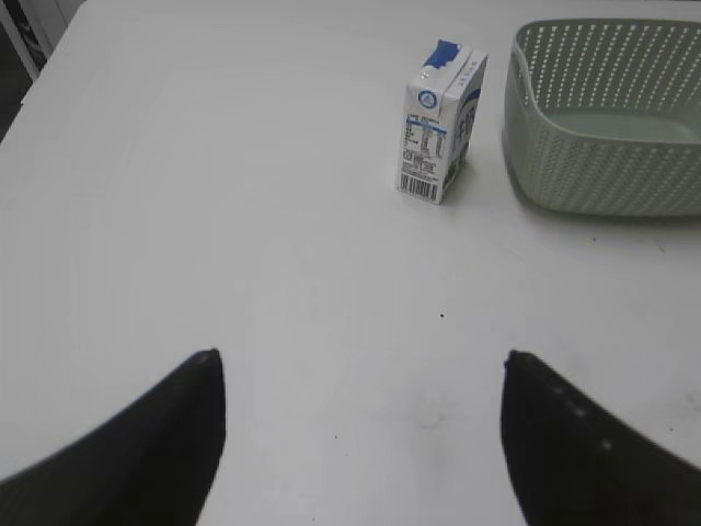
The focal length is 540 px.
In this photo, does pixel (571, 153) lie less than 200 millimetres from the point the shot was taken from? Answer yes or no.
No
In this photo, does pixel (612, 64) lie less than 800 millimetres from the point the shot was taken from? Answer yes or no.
Yes
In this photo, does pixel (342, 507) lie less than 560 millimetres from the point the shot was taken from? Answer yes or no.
Yes
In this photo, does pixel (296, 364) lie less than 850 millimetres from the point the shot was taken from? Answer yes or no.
Yes
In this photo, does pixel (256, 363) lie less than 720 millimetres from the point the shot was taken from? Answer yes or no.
Yes
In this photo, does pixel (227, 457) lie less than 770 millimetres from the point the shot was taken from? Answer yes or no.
Yes
